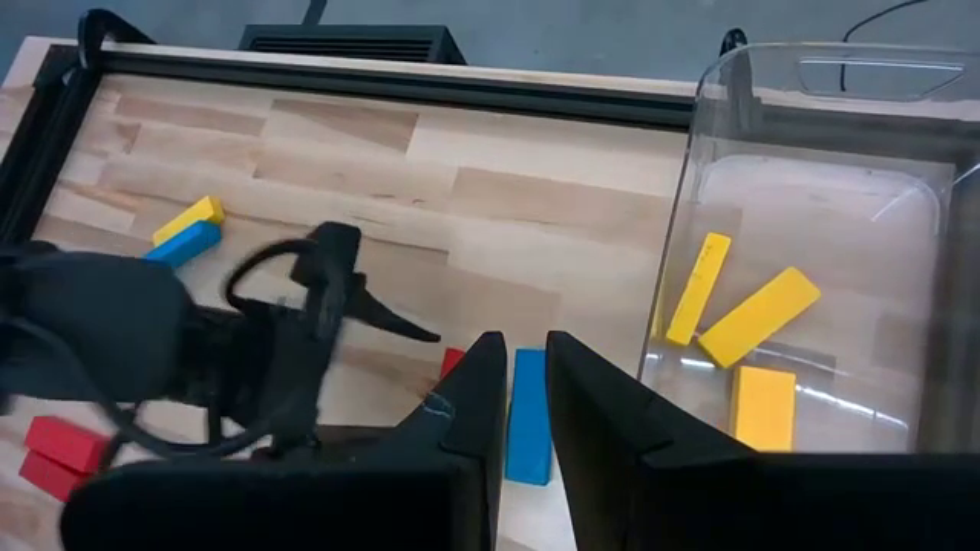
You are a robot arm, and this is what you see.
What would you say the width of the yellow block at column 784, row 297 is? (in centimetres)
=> About 2.6 centimetres
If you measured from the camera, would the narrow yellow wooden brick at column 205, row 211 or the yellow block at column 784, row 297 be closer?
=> The yellow block
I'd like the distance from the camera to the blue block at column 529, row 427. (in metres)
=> About 0.342 metres
